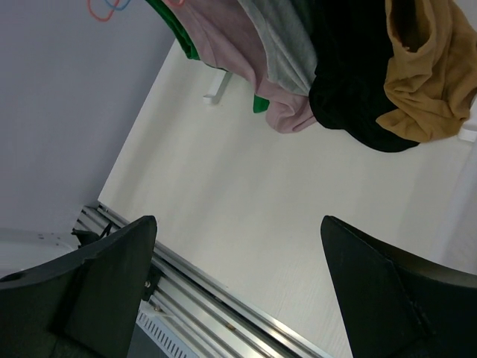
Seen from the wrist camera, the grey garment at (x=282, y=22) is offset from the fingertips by 6.0 cm right.
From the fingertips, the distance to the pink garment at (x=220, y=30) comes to 41.1 cm.
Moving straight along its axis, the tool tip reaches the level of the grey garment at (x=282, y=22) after 35.2 cm.
